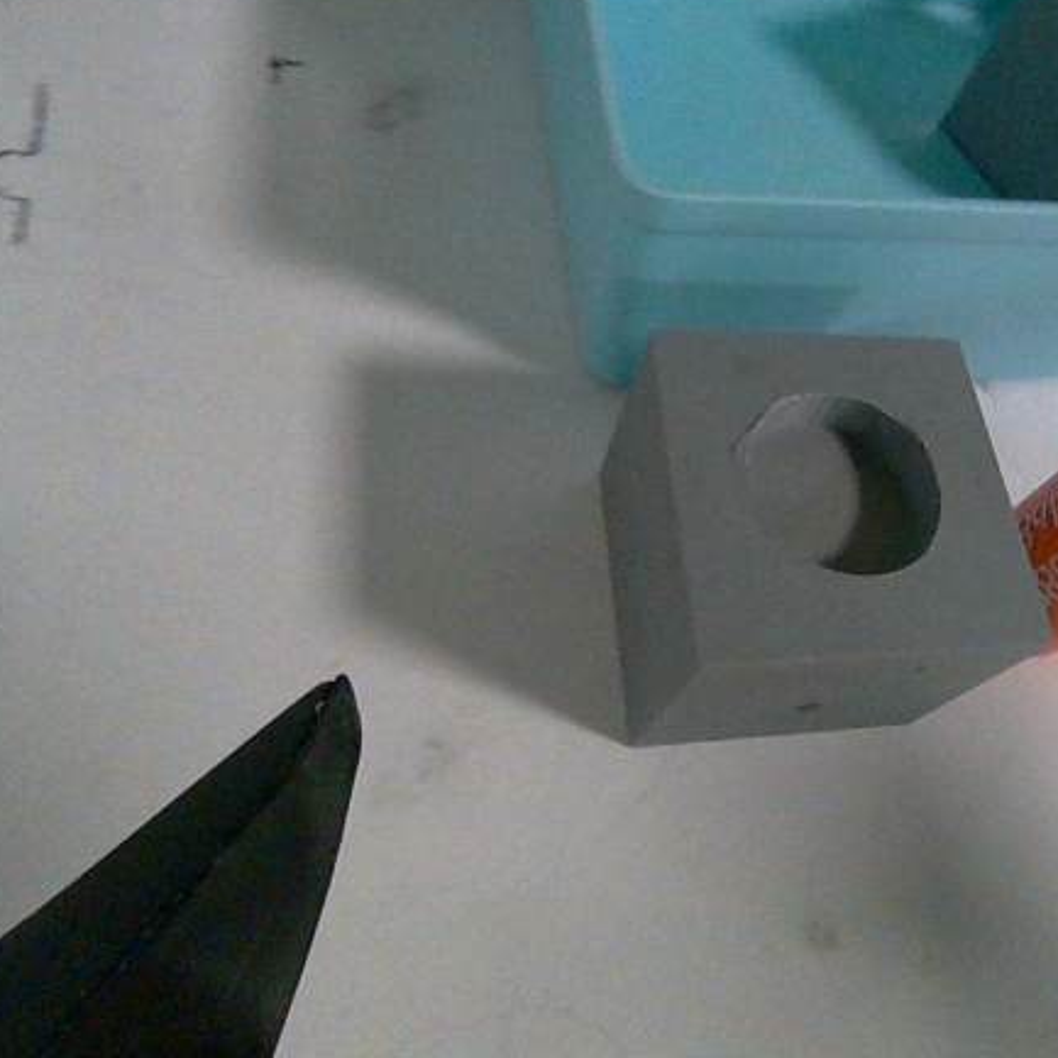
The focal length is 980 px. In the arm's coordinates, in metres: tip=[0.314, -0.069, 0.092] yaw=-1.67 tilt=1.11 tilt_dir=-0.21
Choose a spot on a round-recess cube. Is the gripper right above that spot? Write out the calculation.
Round-recess cube: pixel (807, 531)
Spot straight below the gripper: (514, 936)
Error right in the image ≈ 0.054 m
Error up in the image ≈ 0.083 m
Image right, in the arm's axes = (cos(yaw), sin(yaw)) = (cos(-1.67), sin(-1.67)) = (-0.099, -0.995)
Image up, in the arm's axes = (-sin(yaw), cos(yaw)) = (0.995, -0.099)
Move = error right · image right + error up · image up = 0.054 · (-0.099, -0.995) + 0.083 · (0.995, -0.099) = (0.077, -0.062) m
New position = tip + move = (0.314, -0.069) + (0.077, -0.062) = (0.391, -0.131) m
Distance to move = √(0.077² + (-0.062)²) = 0.099 m
Lined up (within 0.02 m)? 0.099 ≥ 0.02, so no
